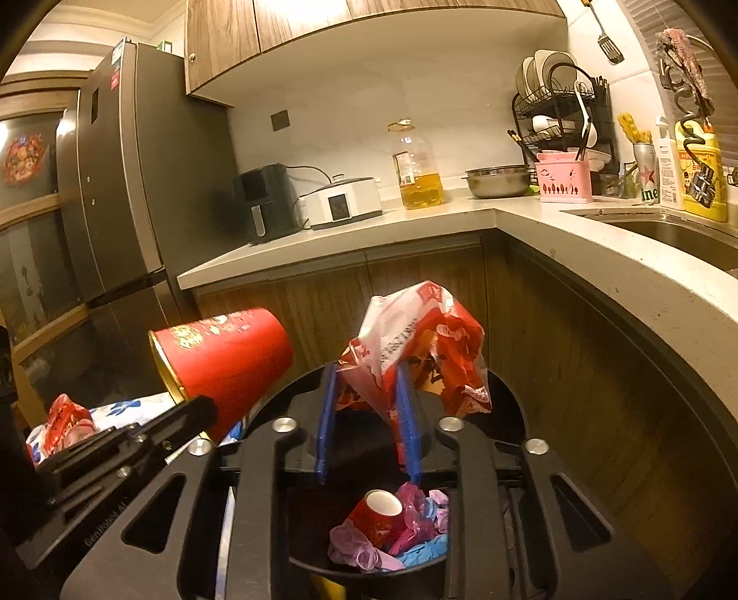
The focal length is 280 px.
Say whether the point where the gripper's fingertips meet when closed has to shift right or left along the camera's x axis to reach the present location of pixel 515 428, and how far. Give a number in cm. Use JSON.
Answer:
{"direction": "right", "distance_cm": 10.5}

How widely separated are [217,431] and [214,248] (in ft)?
3.537

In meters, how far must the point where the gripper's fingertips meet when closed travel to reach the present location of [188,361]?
0.101

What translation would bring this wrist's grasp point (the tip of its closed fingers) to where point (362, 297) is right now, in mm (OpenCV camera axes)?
(-13, -48, 639)

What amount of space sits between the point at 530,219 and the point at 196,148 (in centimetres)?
120.7

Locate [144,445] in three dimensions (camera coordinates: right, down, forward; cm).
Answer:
(-9.5, 6.1, 8.2)

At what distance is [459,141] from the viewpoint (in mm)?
1040

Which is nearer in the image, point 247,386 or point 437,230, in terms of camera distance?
point 247,386

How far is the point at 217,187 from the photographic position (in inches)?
41.67

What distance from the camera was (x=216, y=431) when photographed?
0.454 feet

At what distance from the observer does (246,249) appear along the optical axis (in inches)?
39.62

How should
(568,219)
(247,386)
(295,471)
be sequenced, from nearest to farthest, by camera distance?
(295,471), (247,386), (568,219)

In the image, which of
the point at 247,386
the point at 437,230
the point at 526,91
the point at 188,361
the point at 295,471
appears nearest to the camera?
the point at 295,471

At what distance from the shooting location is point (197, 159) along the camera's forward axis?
0.914 meters

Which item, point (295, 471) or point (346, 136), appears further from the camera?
point (346, 136)

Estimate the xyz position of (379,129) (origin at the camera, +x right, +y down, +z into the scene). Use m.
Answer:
(0.054, -0.745, 1.070)

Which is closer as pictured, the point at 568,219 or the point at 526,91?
the point at 568,219

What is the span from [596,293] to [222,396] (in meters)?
0.389

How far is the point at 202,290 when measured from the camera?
842 millimetres

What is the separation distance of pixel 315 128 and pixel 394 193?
0.475m

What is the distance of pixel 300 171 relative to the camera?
1.173 metres

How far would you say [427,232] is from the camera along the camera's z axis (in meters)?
0.662

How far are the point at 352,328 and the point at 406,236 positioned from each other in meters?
0.300

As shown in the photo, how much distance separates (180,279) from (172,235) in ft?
0.521

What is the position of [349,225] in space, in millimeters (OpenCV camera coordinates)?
(-51, -229, 832)

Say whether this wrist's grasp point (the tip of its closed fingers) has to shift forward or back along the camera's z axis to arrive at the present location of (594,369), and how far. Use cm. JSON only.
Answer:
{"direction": "forward", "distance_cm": 14.6}

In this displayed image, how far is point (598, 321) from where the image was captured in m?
0.266
